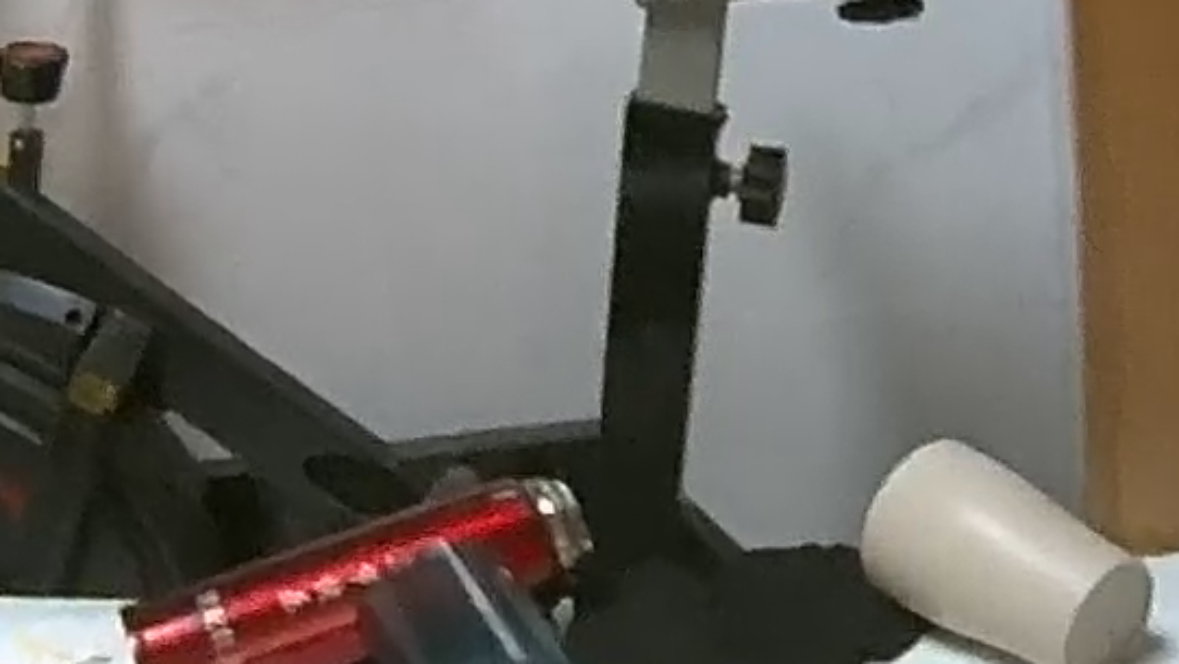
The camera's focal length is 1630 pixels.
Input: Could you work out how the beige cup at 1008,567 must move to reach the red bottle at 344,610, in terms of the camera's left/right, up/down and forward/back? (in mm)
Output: Left by 271 millimetres, then down by 22 millimetres, then forward by 26 millimetres
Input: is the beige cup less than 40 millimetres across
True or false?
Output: False
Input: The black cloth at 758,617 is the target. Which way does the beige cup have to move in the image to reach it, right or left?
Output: Left
